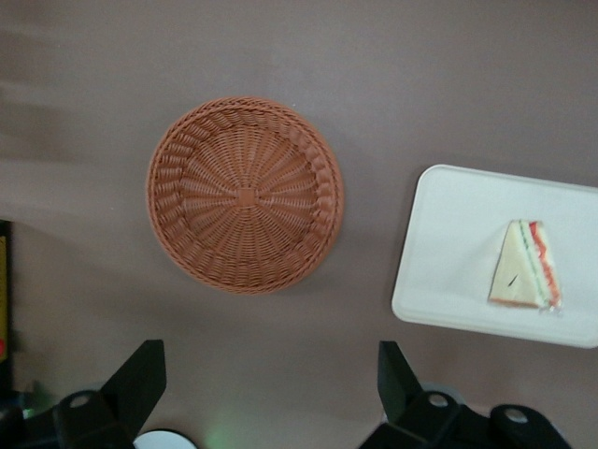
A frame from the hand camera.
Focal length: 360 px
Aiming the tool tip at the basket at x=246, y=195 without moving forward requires 7.3 centimeters left and 3.7 centimeters up.
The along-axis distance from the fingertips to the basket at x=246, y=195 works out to 42.4 centimeters.
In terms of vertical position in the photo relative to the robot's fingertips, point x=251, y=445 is further down.
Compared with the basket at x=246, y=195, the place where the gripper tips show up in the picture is lower.
